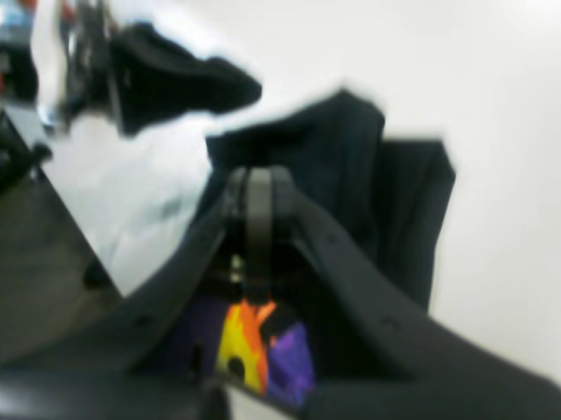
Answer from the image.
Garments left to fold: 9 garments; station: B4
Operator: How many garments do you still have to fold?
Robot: I still have 9 garments left to fold.
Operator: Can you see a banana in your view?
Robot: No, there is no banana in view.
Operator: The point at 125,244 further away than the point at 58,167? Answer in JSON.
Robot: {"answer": false}
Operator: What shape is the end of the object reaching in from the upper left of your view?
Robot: Tapered with a rounded tip
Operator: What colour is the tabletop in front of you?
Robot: The tabletop is a pale, greyish white.
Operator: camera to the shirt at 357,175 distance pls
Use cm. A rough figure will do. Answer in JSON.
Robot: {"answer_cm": 26}
